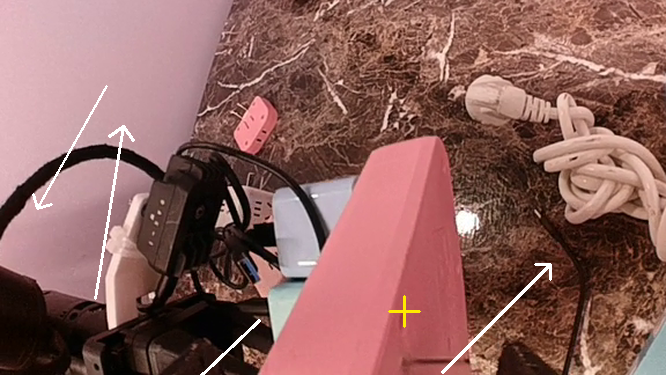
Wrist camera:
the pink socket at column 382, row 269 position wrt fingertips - 0.6 centimetres right, 1.5 centimetres up, 2.2 centimetres forward
